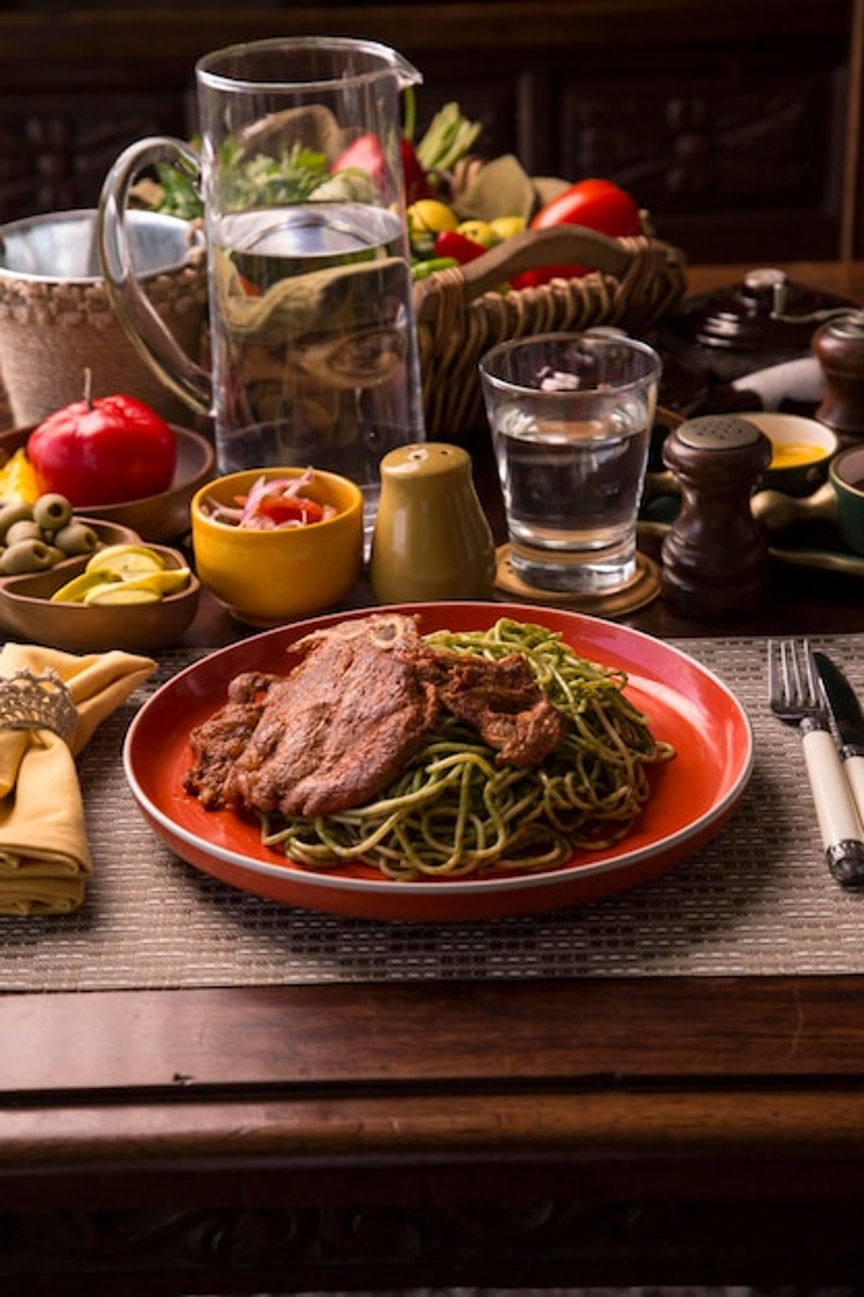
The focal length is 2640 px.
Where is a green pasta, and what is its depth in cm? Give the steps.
Pixel: (500, 796)
Opposite edges: (301, 862), (645, 717)
Size in pixels = √((645 − 301)² + (862 − 717)²) = 373 px
Physical size ≈ 15.1 cm
Depth = focal length × physical size / size in pixels = 2640 × 15.1 / 373 = 106.9 cm
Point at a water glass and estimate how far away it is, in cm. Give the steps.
Pixel: (572, 454)
Opposite edges: (570, 334), (574, 593)
Size in pixels = √((574 − 570)² + (593 − 334)²) = 259 px
Physical size ≈ 12.6 cm
Depth = focal length × physical size / size in pixels = 2640 × 12.6 / 259 = 128.4 cm
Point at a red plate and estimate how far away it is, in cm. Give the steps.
Pixel: (373, 896)
Opposite edges: (137, 796), (746, 759)
Size in pixels = √((746 − 137)² + (796 − 759)²) = 610 px
Physical size ≈ 25.2 cm
Depth = focal length × physical size / size in pixels = 2640 × 25.2 / 610 = 109.1 cm
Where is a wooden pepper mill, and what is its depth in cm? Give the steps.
Pixel: (715, 519)
Opposite edges: (711, 618), (717, 415)
Size in pixels = √((717 − 711)² + (618 − 415)²) = 203 px
Physical size ≈ 9.7 cm
Depth = focal length × physical size / size in pixels = 2640 × 9.7 / 203 = 126.1 cm
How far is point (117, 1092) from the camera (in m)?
0.973
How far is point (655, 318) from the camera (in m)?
1.556
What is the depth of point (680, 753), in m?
1.123
